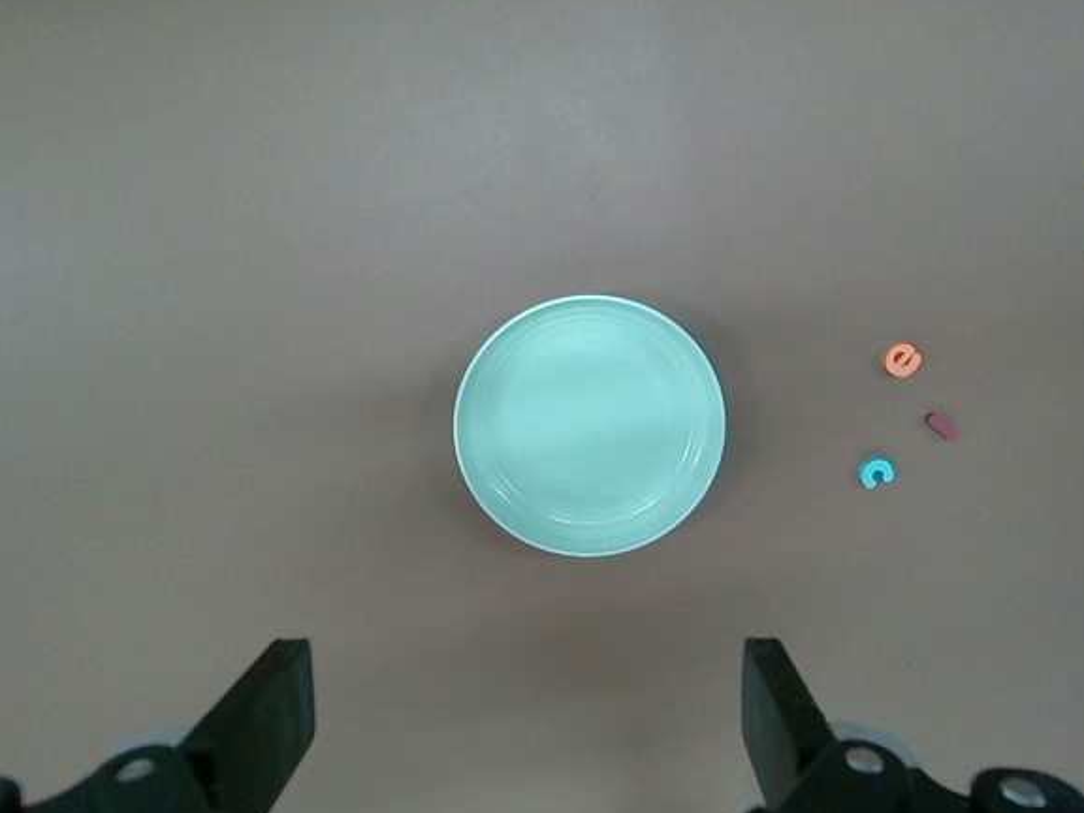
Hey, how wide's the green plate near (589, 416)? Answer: Probably around 19.6 cm.
